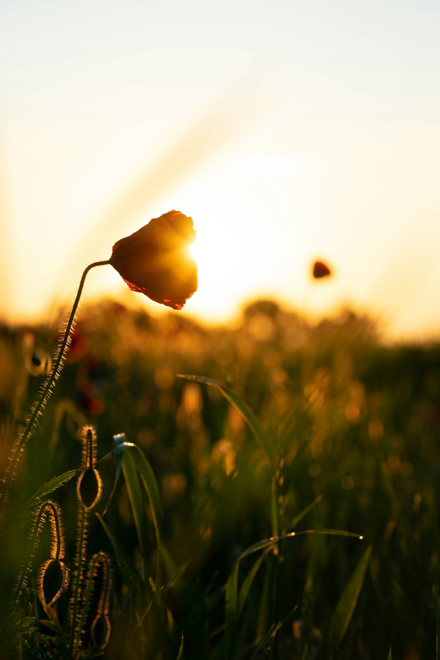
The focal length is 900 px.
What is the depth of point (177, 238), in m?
0.444
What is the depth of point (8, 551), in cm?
43.4
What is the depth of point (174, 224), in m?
0.447
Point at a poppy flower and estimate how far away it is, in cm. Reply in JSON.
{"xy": [159, 259], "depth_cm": 45.3}
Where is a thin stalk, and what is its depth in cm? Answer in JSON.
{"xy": [78, 575], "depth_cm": 48.1}
